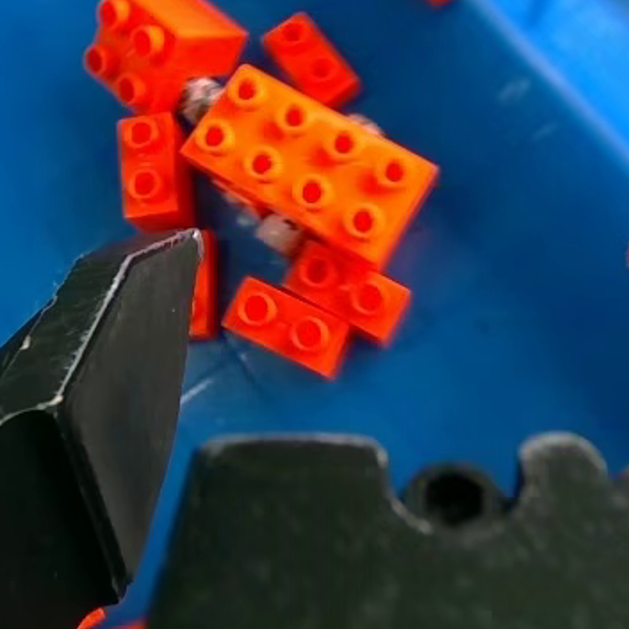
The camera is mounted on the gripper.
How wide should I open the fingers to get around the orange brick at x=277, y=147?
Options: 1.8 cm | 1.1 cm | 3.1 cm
3.1 cm
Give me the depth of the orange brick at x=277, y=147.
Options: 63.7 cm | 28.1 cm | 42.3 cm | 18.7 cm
18.7 cm
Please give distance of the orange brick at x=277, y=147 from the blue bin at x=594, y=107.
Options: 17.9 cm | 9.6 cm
9.6 cm
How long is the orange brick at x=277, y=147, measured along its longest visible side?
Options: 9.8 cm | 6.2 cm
6.2 cm
